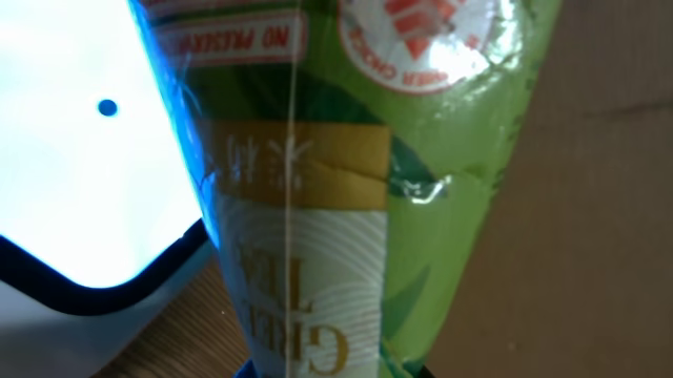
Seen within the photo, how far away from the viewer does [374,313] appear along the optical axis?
59 mm

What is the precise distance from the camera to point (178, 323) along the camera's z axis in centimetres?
15.6

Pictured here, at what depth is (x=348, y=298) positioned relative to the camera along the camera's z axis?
0.058 m

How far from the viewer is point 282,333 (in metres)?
0.058

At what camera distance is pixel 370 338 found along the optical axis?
0.058 m

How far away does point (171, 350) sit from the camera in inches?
6.03
